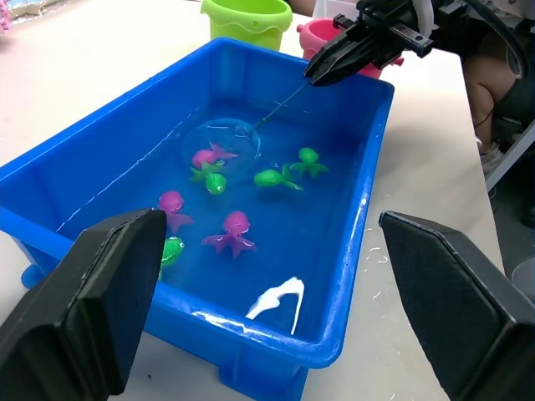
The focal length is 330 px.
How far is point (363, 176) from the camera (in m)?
0.216
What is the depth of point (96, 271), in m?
0.060
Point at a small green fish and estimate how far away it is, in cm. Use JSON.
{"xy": [216, 183], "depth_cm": 26.7}
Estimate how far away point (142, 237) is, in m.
0.077
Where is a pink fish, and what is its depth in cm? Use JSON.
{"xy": [171, 202], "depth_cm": 25.0}
